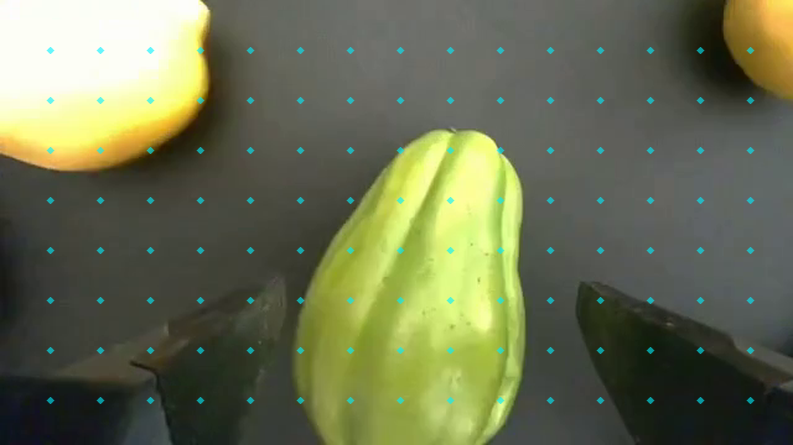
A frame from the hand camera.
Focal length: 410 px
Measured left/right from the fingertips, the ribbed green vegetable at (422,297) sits 0.5 cm left.
